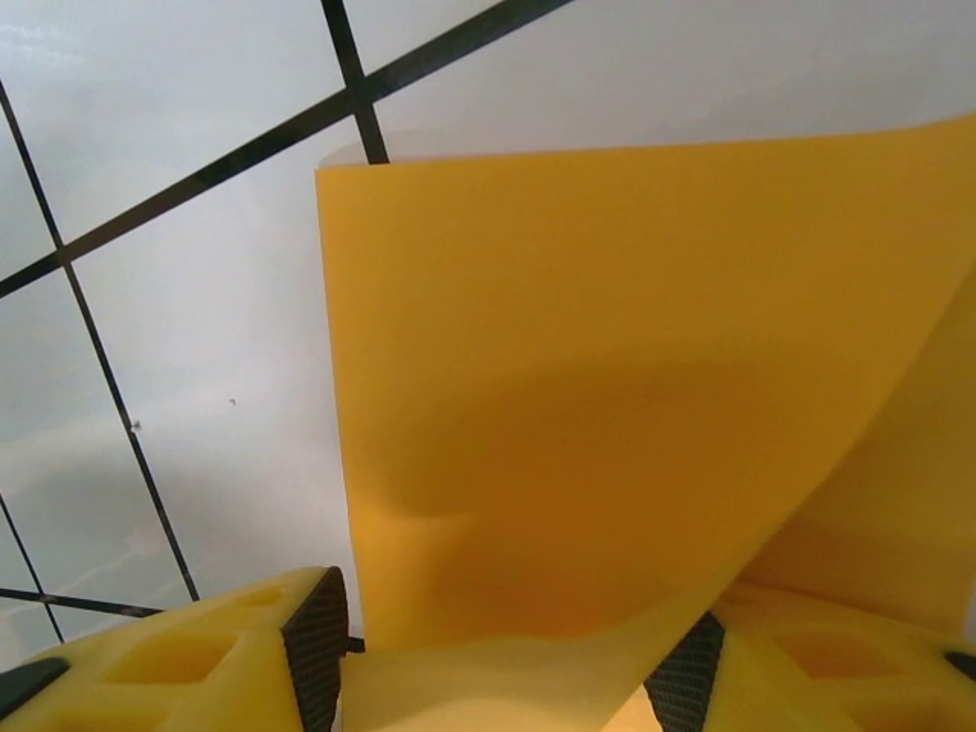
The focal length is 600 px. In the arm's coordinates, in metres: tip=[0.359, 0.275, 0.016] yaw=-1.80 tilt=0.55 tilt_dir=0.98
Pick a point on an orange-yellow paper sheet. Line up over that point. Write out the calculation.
Orange-yellow paper sheet: at (607, 357)
Going straight down, the gripper lands at: (518, 575)
Error right in the image ~ 0.015 m
Error up in the image ~ 0.038 m
Image right, in the arm's axes = (cos(yaw), sin(yaw)) = (cos(-1.80), sin(-1.80)) = (-0.227, -0.974)
Image up, in the arm's axes = (-sin(yaw), cos(yaw)) = (0.974, -0.227)
Move = error right * image right + error up * image up = 0.015 * (-0.227, -0.974) + 0.038 * (0.974, -0.227) = (0.034, -0.023) m
Goal = tip + move = (0.359, 0.275) + (0.034, -0.023) = (0.393, 0.252) m
Distance to move = sqrt(0.034**2 + (-0.023)**2) = 0.041 m
Lined up already (within 0.02 m)? 0.041 >= 0.02, so no
